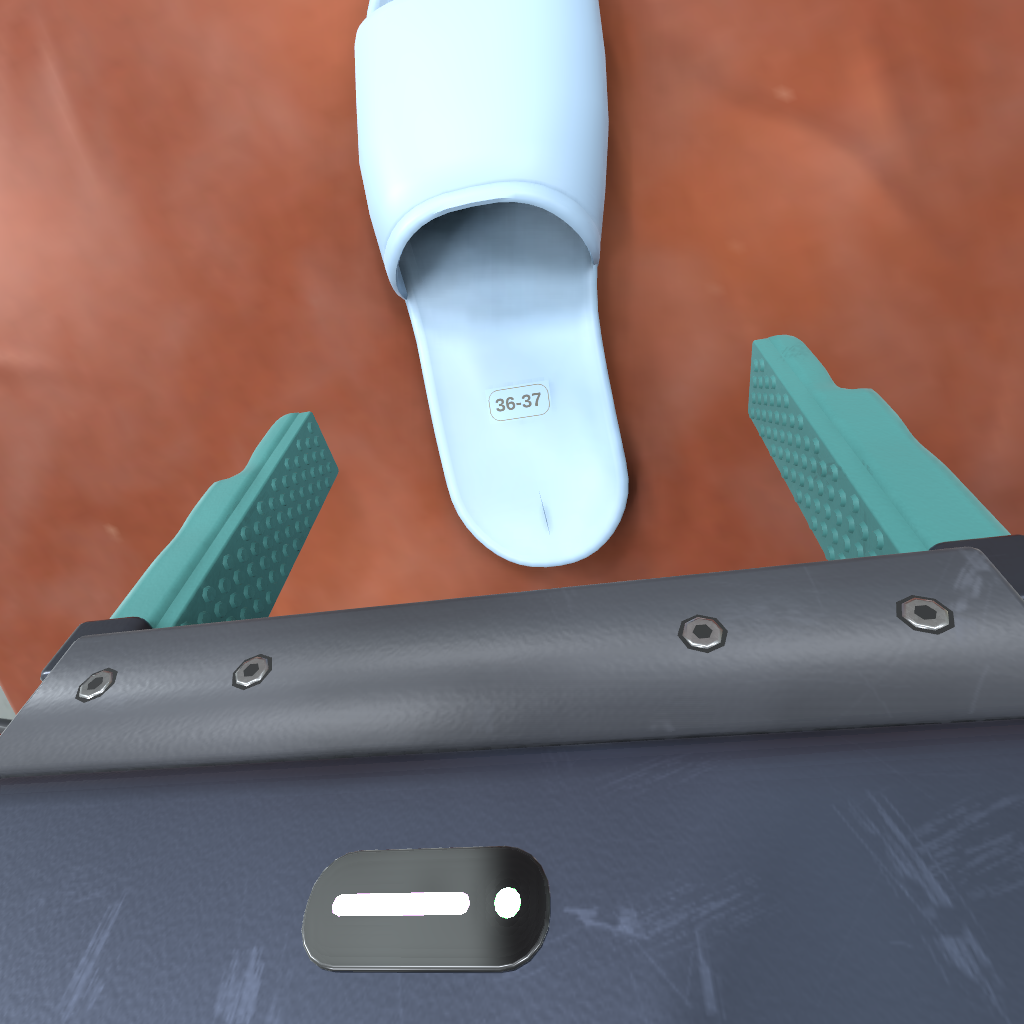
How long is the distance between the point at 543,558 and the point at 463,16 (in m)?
0.188

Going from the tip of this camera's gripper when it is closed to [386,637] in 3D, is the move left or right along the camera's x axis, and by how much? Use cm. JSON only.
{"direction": "left", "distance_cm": 1.8}

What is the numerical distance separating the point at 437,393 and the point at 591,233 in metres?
0.083

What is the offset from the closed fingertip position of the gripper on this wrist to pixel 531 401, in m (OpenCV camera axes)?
(0.004, -0.018, 0.082)

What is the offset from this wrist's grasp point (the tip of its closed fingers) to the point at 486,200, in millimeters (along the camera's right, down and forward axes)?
(-12, -73, 34)

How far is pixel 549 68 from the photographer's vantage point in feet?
0.603

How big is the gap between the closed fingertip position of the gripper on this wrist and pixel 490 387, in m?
0.089

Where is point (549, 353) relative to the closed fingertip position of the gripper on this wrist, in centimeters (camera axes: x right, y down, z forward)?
(1.1, -3.7, 7.9)

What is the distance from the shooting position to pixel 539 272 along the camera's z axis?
22.6 centimetres

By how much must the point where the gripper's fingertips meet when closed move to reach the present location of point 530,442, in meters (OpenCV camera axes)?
(0.004, -0.002, 0.086)

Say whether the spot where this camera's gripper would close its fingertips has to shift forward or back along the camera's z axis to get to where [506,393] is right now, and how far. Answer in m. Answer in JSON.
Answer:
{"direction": "forward", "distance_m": 0.083}

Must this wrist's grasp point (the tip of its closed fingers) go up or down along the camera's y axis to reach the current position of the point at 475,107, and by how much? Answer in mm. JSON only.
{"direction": "up", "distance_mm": 102}

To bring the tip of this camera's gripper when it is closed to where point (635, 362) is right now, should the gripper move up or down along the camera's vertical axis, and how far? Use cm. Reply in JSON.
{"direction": "up", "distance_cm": 3.5}

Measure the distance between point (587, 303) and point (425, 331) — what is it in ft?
0.214

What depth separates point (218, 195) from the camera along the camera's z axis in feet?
0.809

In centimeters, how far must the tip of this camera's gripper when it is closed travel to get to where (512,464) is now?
8.8

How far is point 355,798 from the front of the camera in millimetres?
52

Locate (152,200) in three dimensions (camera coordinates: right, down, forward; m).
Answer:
(-0.156, -0.135, 0.251)

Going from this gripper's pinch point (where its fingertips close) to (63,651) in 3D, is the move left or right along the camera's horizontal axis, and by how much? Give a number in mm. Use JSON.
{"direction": "left", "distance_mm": 74}

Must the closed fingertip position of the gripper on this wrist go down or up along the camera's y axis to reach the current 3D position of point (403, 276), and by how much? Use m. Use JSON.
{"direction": "up", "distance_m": 0.068}
